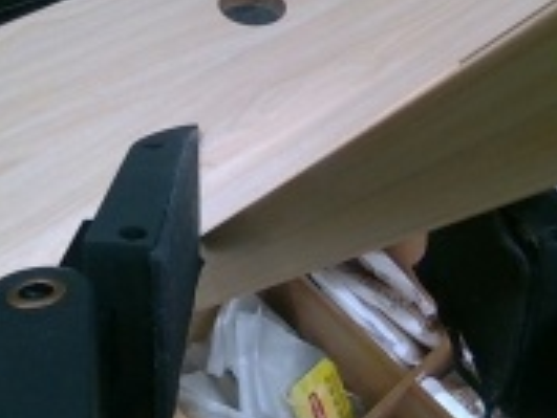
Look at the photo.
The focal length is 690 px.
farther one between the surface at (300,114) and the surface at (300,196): The surface at (300,114)
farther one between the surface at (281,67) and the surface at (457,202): The surface at (281,67)
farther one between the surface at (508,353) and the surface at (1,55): The surface at (1,55)
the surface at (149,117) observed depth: 41.1 centimeters
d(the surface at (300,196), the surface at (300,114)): 34.0 centimeters
